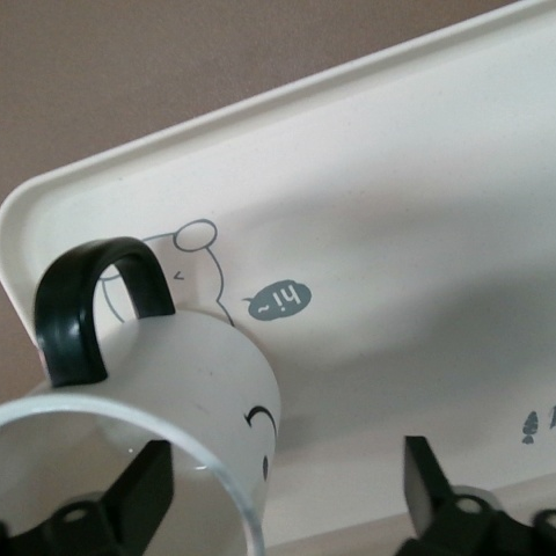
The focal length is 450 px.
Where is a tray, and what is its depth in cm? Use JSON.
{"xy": [438, 226], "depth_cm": 18.5}
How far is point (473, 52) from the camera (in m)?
0.17
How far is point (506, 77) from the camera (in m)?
0.17
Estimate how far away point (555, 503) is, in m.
0.22
